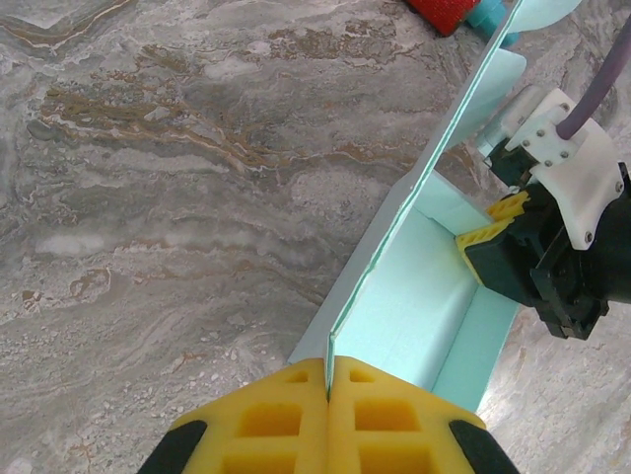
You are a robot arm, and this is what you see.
[INFO] relative depth the point at (441, 117) wrt the point at (525, 282): 9.5 centimetres.
[INFO] farthest of the point at (312, 97) and the point at (250, 226): The point at (312, 97).
[INFO] distance from the point at (312, 97) to the point at (595, 392): 33.4 centimetres.
[INFO] the point at (380, 124) distance from lens: 30.9 centimetres.
[INFO] distance from camera to the point at (595, 392): 31.8 centimetres.
[INFO] the point at (509, 351) distance to camera: 30.0 centimetres.
